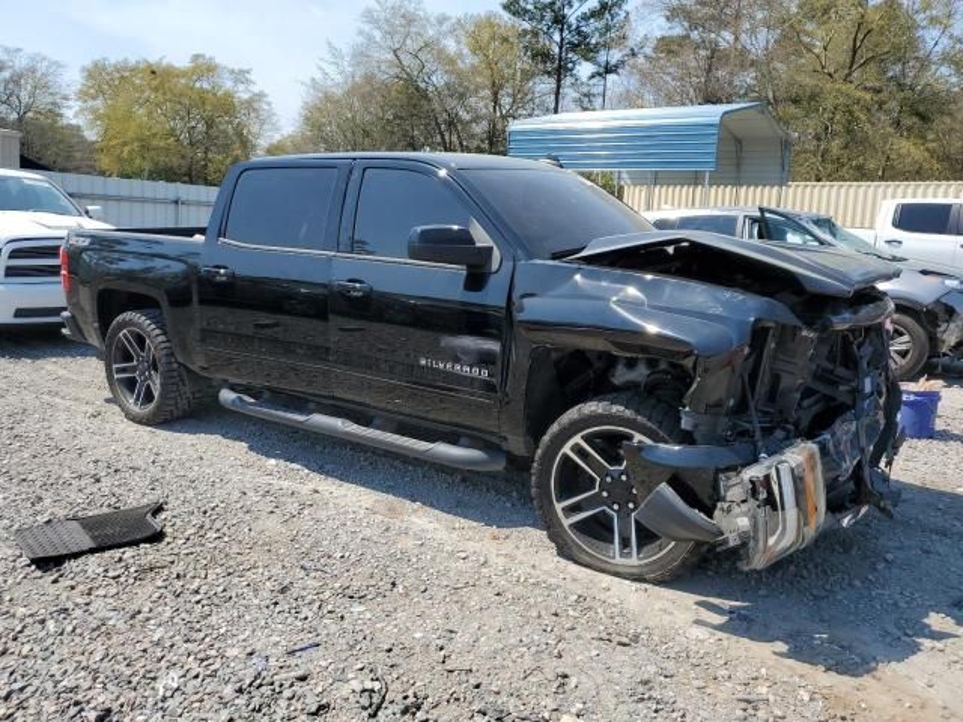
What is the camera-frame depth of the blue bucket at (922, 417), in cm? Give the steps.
Edge pixels: (919, 390), (919, 439)
Actual span across the line of sight ≈ 36.3 cm
Apparent span = 439 - 390 = 49 px
Focal length ≈ 850 px
Distance = focal length · actual span / apparent span = 850 · 36.3 / 49 = 629.7 cm
